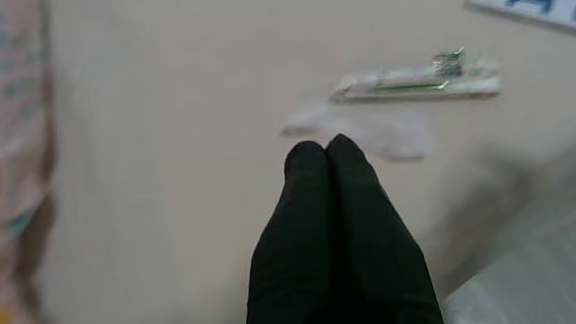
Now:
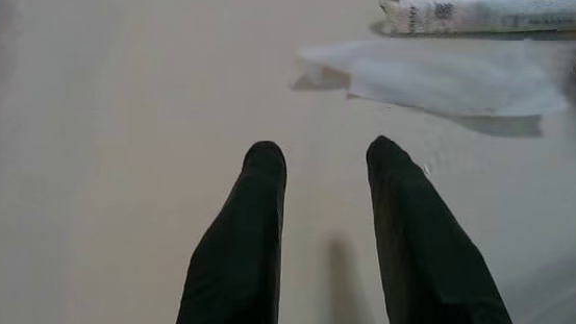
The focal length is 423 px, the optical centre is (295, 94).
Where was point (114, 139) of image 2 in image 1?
[167, 174]
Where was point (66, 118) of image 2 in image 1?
[133, 162]
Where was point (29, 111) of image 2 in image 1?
[108, 159]
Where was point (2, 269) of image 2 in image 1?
[130, 253]
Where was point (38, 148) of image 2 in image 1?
[123, 183]
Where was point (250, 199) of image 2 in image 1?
on the gripper
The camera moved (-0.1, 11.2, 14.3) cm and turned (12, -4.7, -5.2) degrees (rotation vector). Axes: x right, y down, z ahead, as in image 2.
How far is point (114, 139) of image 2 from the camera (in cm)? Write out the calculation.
In image 1: (167, 174)
Lens distortion: small
Without the rotation = (167, 174) rotated by (-12, 4.7, 5.2) degrees = (187, 257)
Parallax in y = 257 − 139 = 118 px
Pixels from centre = 257 − 94 = 163 px
Depth = (focal length × move down − pixels from centre × move ahead) ÷ parallax = (423 × 11.2 − 163 × 14.3) ÷ 118 = (4737.6 − 2330.9) ÷ 118 = 2406.7 ÷ 118 = 20.4 cm
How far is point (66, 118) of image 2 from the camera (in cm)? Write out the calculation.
In image 1: (133, 162)
Lens distortion: small
Without the rotation = (133, 162) rotated by (-12, 4.7, 5.2) degrees = (155, 240)
Parallax in y = 240 − 118 = 122 px
Pixels from centre = 240 − 94 = 146 px
Depth = (focal length × move down − pixels from centre × move ahead) ÷ parallax = (423 × 11.2 − 146 × 14.3) ÷ 122 = (4737.6 − 2087.8) ÷ 122 = 2649.8 ÷ 122 = 21.7 cm
